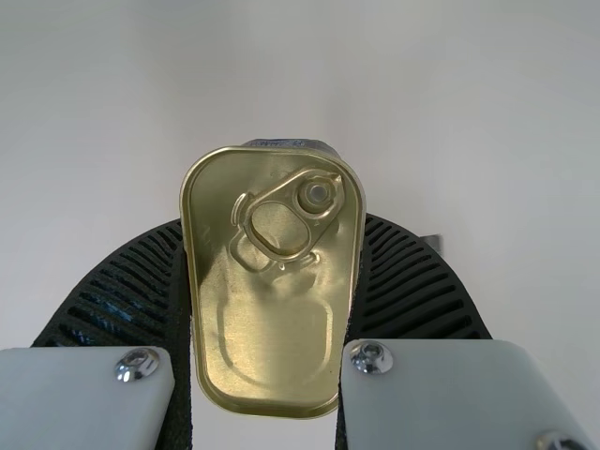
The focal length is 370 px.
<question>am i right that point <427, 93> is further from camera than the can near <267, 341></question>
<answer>yep</answer>
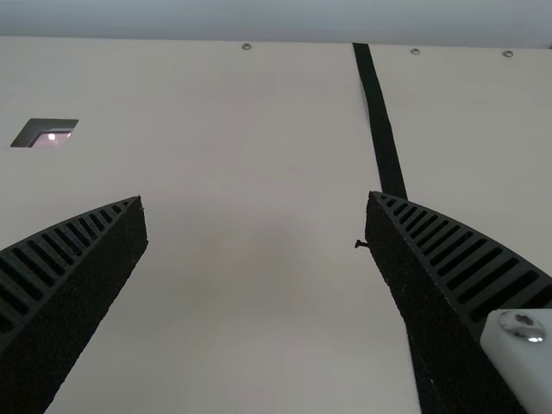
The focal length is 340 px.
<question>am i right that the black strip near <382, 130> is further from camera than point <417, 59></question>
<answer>nope</answer>
